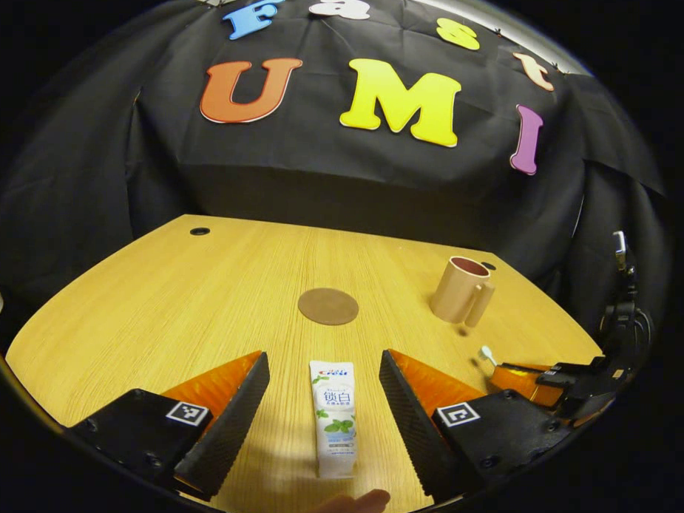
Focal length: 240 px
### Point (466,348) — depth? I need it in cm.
28.4 cm

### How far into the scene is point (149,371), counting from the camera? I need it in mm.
154 mm

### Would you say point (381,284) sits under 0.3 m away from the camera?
no

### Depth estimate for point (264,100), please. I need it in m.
0.479 m

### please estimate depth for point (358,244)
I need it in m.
0.600 m

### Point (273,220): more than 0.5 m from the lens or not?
yes

